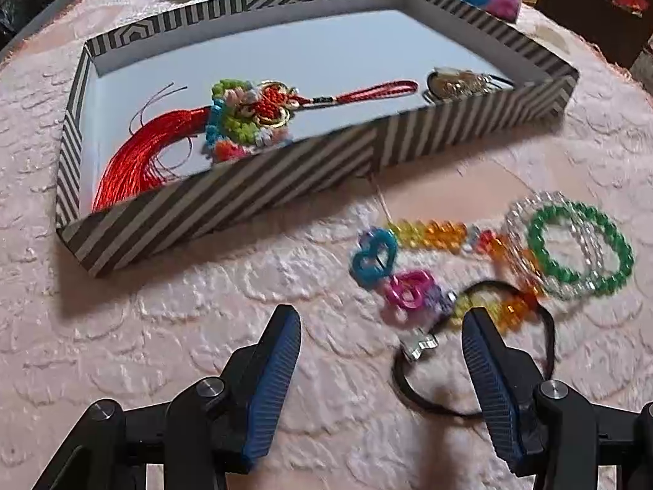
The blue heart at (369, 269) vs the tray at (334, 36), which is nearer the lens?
blue heart
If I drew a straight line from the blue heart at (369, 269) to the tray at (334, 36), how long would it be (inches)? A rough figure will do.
9
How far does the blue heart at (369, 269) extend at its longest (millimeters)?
25
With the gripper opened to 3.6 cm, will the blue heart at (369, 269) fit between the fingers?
yes
